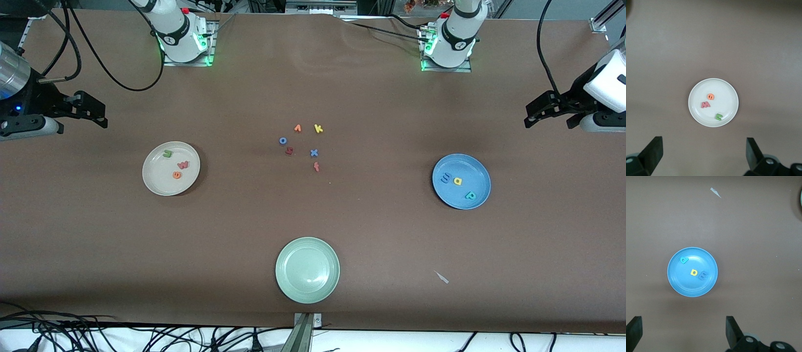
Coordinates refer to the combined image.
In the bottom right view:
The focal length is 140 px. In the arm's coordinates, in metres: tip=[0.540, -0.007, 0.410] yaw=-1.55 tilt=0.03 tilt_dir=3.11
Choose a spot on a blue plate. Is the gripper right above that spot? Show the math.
Blue plate: pixel (685, 286)
Spot straight below the gripper: (691, 268)
Offset right in the picture ≈ -0.025 m
Offset up in the picture ≈ -0.073 m
Picture right, in the arm's axes = (cos(yaw), sin(yaw)) = (cos(-1.55), sin(-1.55)) = (0.021, -1.000)
Picture up, in the arm's axes = (-sin(yaw), cos(yaw)) = (1.000, 0.021)
Move = offset right · picture right + offset up · picture up = -0.025 · (0.021, -1.000) + (-0.073) · (1.000, 0.021) = (-0.074, 0.023) m
Target = tip + move = (0.540, -0.007) + (-0.074, 0.023) = (0.466, 0.016) m
Distance to move = √((-0.074)² + 0.023²) = 0.077 m
Lined up (within 0.02 m)? 0.077 ≥ 0.02, so no
